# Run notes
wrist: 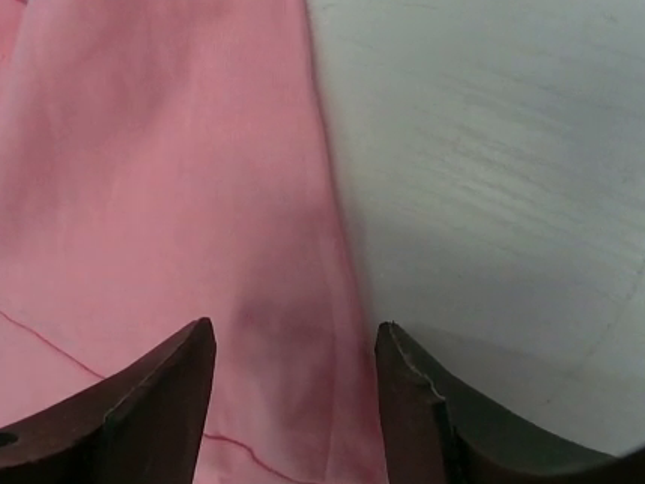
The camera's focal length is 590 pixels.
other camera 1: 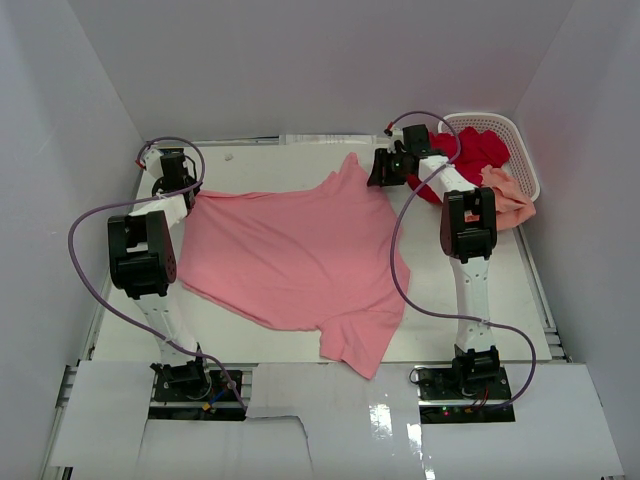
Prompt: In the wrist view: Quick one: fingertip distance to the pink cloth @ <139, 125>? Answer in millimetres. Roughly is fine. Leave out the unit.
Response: 77

